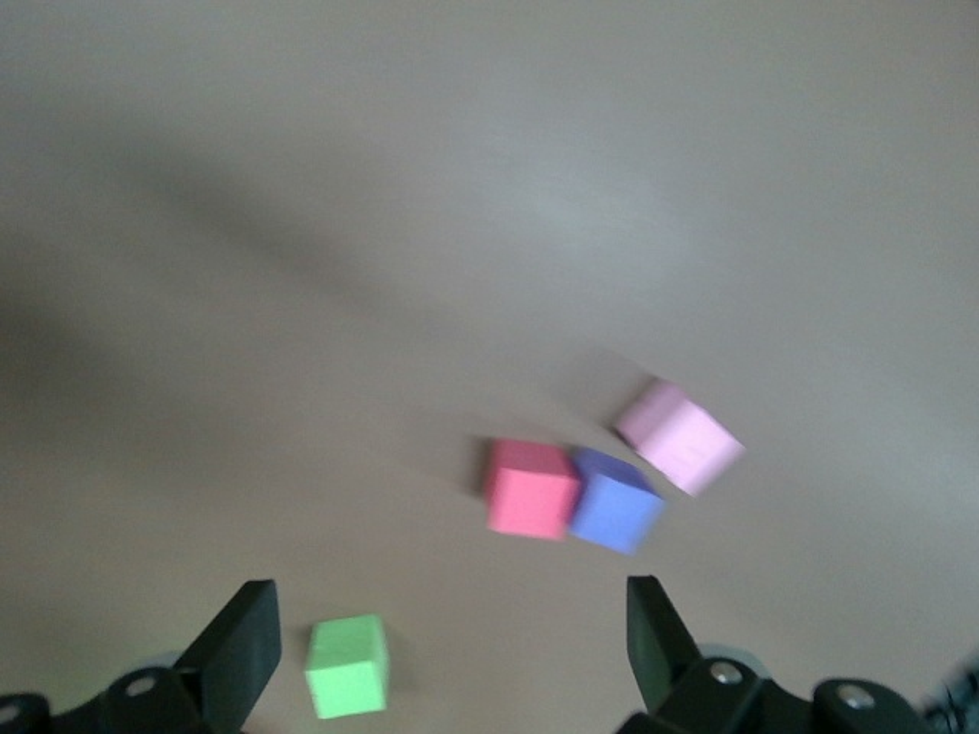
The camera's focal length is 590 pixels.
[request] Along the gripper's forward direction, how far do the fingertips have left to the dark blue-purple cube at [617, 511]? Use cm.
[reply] 33.2
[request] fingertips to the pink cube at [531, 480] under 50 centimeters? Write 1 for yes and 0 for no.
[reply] 1
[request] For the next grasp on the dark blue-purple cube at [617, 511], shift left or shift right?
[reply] right
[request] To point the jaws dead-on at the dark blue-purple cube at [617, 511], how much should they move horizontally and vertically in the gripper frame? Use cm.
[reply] 12.0 right, 10.1 down
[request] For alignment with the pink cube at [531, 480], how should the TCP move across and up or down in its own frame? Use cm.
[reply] 4.5 right, 6.9 down
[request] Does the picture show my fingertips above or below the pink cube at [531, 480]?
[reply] below
